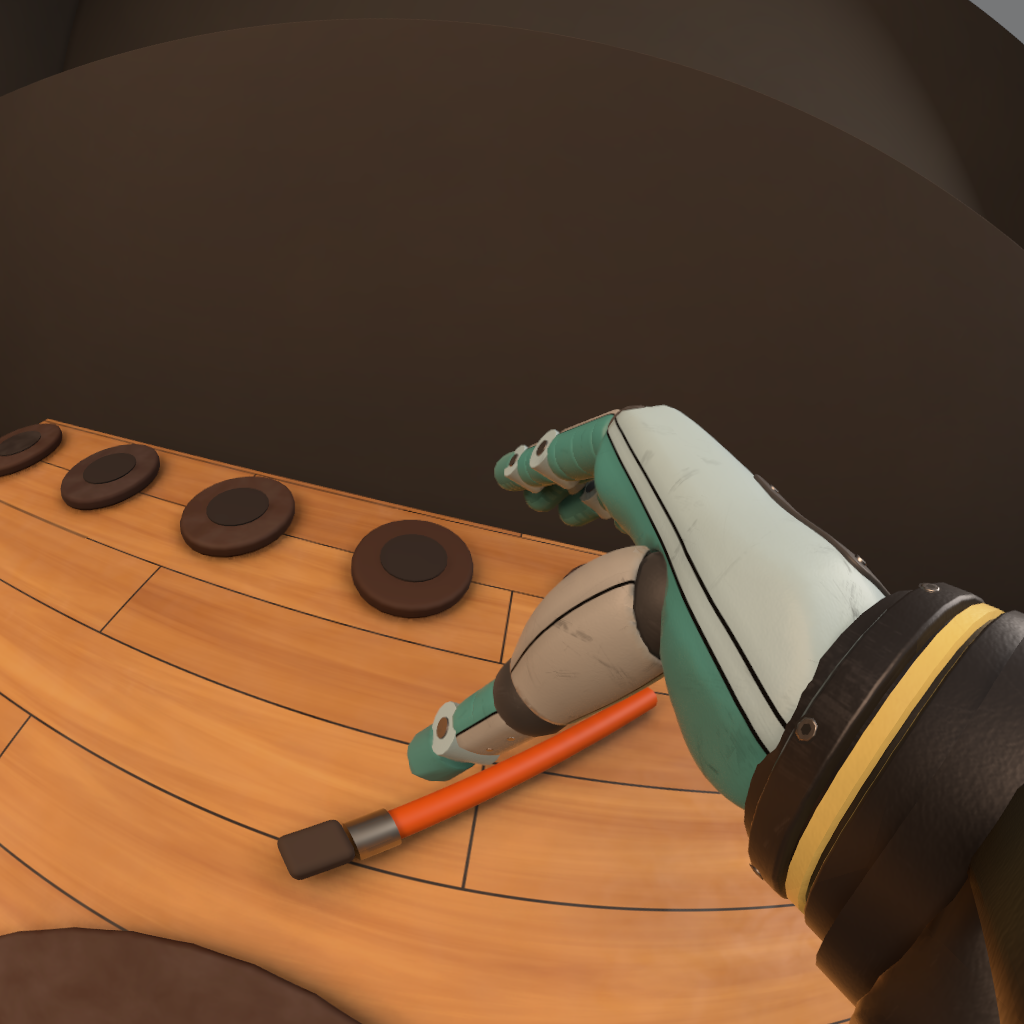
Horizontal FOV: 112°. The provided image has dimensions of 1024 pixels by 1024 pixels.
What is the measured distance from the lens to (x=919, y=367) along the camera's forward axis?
69.1 centimetres

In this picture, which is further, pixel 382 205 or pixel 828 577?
pixel 382 205

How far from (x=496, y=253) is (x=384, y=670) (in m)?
0.59

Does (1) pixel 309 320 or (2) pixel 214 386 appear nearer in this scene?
(1) pixel 309 320

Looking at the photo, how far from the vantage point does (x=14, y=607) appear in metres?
0.35

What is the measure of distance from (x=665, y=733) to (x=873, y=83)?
6.101 feet

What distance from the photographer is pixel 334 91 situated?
58.2 centimetres

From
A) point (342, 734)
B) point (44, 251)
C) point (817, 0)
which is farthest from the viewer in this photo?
point (817, 0)

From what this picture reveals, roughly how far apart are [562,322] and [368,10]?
1.34m

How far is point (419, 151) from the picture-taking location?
24.82 inches

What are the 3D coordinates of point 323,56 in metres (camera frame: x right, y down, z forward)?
(-0.287, -0.694, 0.551)

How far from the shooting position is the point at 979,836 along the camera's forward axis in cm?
2.9

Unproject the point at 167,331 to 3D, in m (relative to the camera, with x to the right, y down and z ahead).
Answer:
(-0.643, -0.337, 0.796)

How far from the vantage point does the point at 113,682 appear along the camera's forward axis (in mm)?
338

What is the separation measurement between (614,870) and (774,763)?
33.7 centimetres

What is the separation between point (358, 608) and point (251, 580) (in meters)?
0.12

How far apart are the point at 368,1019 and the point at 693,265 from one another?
2.897ft

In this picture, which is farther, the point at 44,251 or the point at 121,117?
the point at 44,251

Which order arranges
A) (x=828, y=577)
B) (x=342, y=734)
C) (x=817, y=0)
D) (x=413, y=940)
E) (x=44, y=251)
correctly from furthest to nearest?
(x=817, y=0) > (x=44, y=251) > (x=342, y=734) > (x=413, y=940) > (x=828, y=577)

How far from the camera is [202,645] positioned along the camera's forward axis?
1.322 ft

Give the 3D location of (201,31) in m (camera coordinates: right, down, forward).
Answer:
(-1.048, -1.622, 1.011)

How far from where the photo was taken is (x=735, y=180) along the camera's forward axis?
60.4cm

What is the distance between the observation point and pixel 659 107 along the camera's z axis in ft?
1.85
